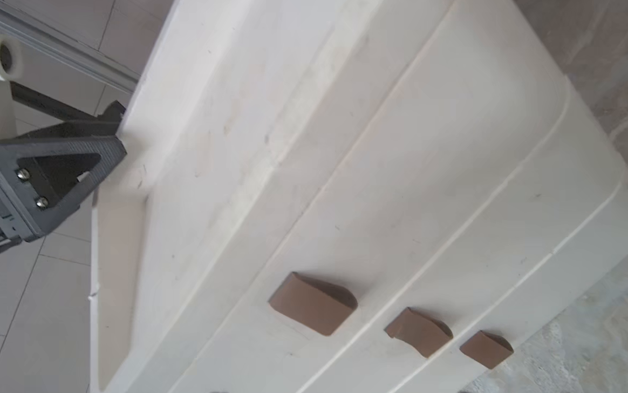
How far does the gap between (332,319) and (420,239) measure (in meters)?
0.054

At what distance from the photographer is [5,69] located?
0.284 meters

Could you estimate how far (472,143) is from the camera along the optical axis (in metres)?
0.134

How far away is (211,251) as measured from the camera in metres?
0.140

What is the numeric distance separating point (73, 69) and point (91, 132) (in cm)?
45.4

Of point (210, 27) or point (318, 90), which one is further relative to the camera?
point (210, 27)

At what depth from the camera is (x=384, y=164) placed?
5.10 inches

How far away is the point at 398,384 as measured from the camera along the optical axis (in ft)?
0.839

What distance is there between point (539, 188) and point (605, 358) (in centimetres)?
15.3

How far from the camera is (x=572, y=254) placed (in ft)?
0.683

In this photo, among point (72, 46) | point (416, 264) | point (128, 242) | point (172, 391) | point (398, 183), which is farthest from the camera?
point (72, 46)

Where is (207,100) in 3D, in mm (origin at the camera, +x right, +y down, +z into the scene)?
(-78, -66, 275)

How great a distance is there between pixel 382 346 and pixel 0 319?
2.163ft

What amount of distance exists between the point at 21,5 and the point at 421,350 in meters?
0.726

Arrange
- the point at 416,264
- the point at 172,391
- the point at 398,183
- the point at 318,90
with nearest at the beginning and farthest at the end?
the point at 318,90, the point at 398,183, the point at 416,264, the point at 172,391

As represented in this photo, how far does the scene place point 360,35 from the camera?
0.101 metres

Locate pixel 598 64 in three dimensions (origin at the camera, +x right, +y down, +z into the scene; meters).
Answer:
(0.239, -0.103, 0.288)

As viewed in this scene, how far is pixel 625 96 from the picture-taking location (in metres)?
0.264

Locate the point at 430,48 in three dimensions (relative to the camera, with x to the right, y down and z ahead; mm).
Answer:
(35, -41, 107)

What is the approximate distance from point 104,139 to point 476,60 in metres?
0.267

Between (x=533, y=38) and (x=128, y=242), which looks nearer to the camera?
(x=533, y=38)

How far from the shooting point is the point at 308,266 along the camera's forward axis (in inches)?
6.07

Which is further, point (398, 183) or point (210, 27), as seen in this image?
point (210, 27)
